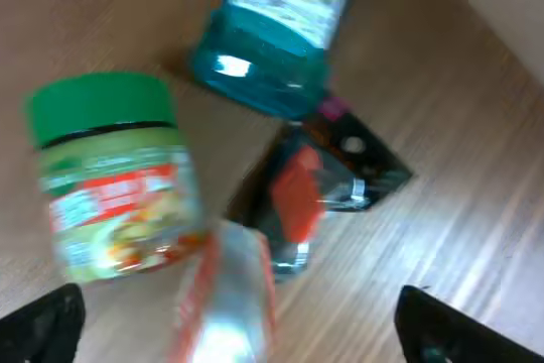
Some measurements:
Query: Would a small pan to the right move the green-lidded jar closer to the edge of the picture?
Result: yes
Query: Would you agree or disagree with calling it a mistake to say the green-lidded jar is left of the gripper from the camera's view?
Result: disagree
